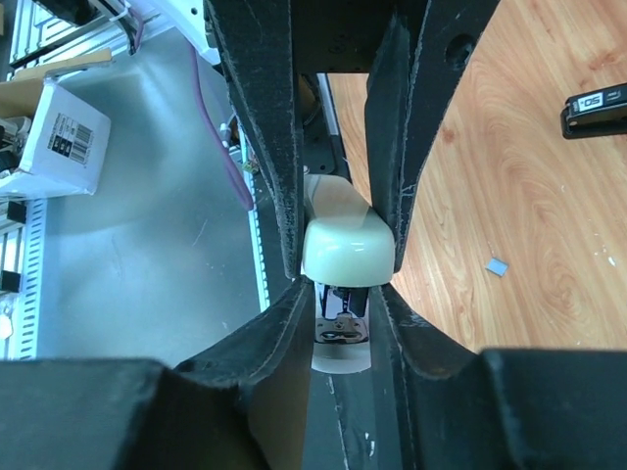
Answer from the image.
Q1. Is the surface at (571, 257) more in the foreground than the surface at (145, 148)? Return a boolean.
A1. true

Q2. Please compute the straight-line distance between the surface at (571, 257) and the surface at (178, 152). Report lengths in cm. A rough figure will do. Spell it out.
A2. forty-nine centimetres

Q3. How far is it from the surface at (145, 148) over to the surface at (361, 152) (cm)? A rough figure will do. Spell it out.
A3. thirty-three centimetres

Q4. If I'm looking through this camera, how far away is the surface at (178, 152) (cm)? A rough figure will do. Spell it out.
A4. fifty-nine centimetres

Q5. Where along the depth axis is the surface at (591, 187), counting from the camera (cm)? A rough figure will do. Spell it out.
A5. thirty-seven centimetres

